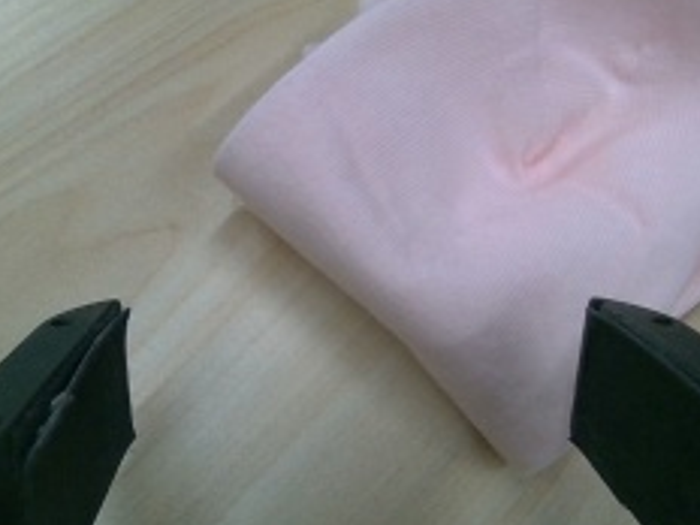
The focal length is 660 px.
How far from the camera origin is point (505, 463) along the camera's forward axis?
0.125 meters

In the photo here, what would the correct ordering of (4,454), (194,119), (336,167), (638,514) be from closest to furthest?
(4,454) → (638,514) → (336,167) → (194,119)

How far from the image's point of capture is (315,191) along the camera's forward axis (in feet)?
0.382

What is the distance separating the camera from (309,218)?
11.7 cm

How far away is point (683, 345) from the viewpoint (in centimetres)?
8.2

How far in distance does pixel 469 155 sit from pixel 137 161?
70mm

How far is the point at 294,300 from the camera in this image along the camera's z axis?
0.133 metres

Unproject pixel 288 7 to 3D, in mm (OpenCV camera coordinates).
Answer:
(-16, -63, 166)

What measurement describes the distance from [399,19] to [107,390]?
8.4cm

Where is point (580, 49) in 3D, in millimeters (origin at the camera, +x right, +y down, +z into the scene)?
(45, -42, 137)

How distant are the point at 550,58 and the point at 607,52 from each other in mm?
12

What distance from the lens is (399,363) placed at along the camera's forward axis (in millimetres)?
130

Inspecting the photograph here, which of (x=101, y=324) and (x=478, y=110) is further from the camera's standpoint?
(x=478, y=110)

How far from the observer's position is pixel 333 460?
12.0 cm

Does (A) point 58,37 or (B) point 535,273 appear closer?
(B) point 535,273

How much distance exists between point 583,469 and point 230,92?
0.110 meters

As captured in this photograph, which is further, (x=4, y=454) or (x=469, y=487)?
(x=469, y=487)

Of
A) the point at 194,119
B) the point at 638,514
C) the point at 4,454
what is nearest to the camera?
the point at 4,454

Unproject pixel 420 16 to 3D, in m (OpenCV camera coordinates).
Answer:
(0.013, -0.045, 0.126)

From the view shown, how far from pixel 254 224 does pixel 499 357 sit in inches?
2.24

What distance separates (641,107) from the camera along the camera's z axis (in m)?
0.138

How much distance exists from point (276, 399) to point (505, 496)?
0.046m

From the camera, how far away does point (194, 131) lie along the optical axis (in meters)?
0.146
